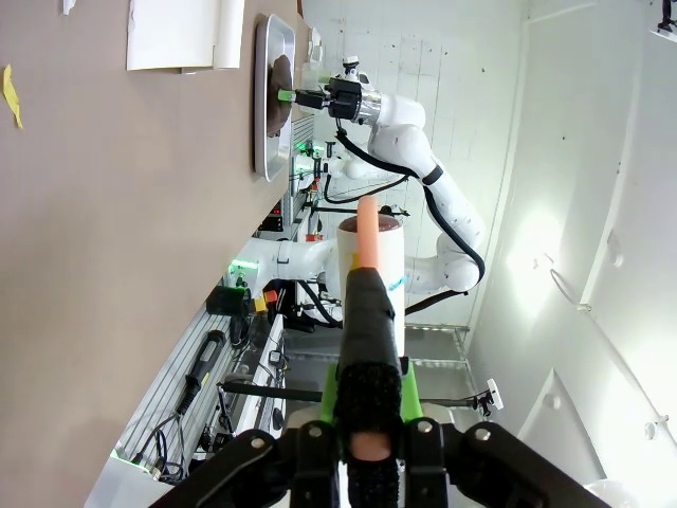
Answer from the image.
<question>Depth to pixel <563, 344>, please.</question>
<answer>234 cm</answer>
<question>Depth to pixel <590, 396>, please.</question>
<answer>188 cm</answer>
<question>In terms of distance from the camera, does pixel <536, 365> exceed pixel <104, 107>? (Y/N)</question>
<answer>Y</answer>
